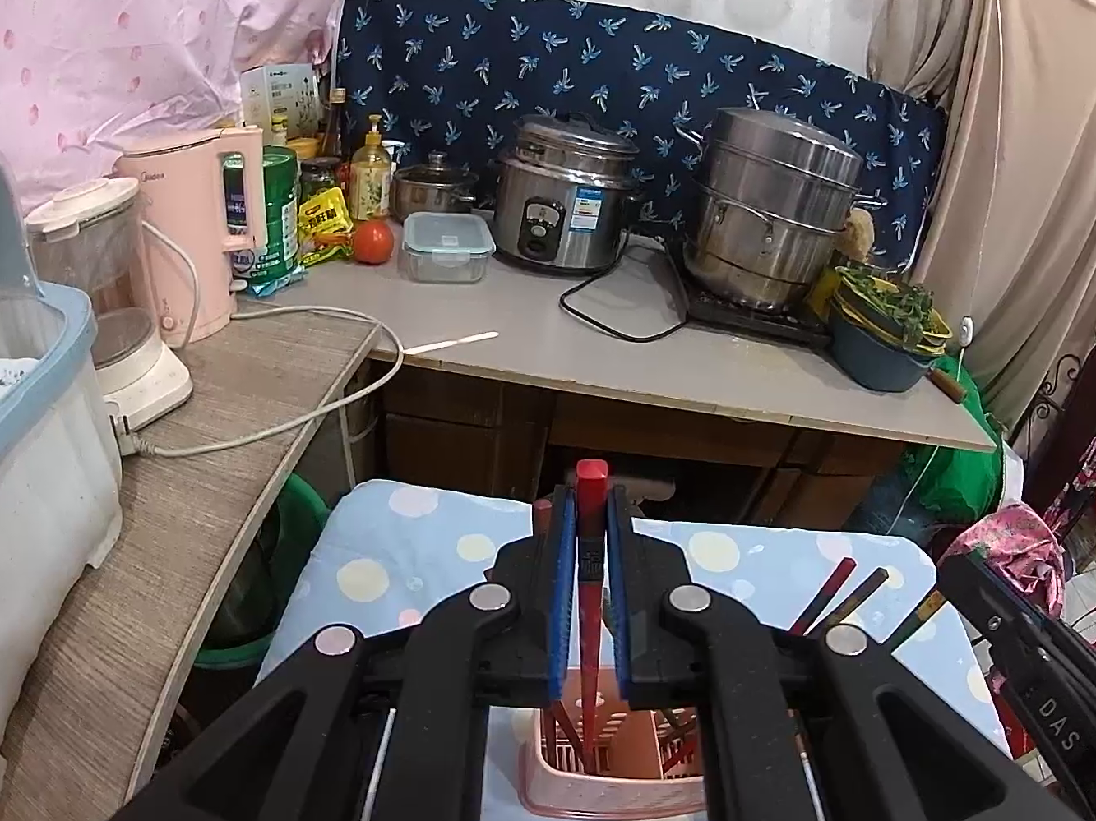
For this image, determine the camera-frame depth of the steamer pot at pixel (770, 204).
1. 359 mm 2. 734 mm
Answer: 2
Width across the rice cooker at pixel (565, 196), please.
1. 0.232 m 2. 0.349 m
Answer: 1
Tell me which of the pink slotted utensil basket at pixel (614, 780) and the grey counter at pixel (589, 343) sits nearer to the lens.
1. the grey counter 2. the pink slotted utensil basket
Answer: 2
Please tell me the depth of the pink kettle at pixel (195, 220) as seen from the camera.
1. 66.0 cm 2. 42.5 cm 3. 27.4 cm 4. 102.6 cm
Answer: 2
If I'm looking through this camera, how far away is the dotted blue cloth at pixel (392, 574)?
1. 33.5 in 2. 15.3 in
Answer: 2
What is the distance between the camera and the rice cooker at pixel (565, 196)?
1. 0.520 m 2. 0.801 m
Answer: 2
